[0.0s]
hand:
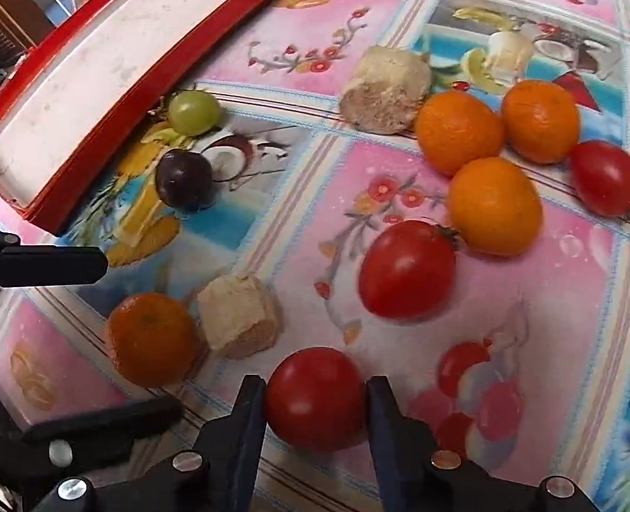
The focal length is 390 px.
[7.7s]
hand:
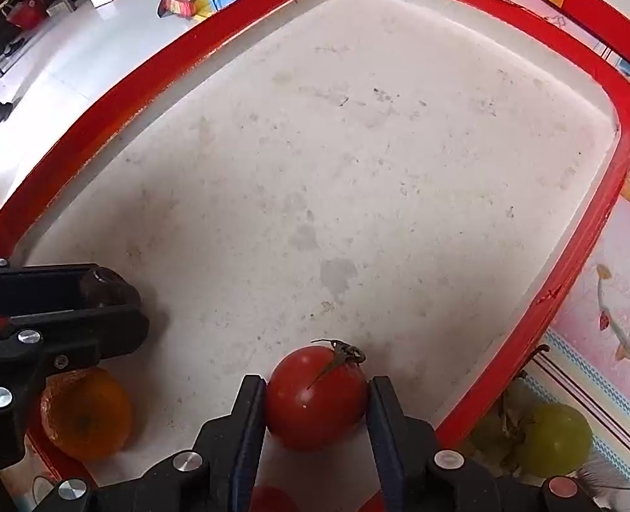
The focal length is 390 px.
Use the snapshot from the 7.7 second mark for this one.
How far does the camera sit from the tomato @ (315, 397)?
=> Looks like 10 cm.
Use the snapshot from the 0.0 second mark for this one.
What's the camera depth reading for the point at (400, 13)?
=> 21 cm or so.
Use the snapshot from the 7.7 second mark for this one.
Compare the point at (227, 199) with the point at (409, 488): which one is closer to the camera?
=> That's the point at (409, 488).
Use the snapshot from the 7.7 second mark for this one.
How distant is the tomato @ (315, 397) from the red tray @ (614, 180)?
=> Best guess: 14 cm.
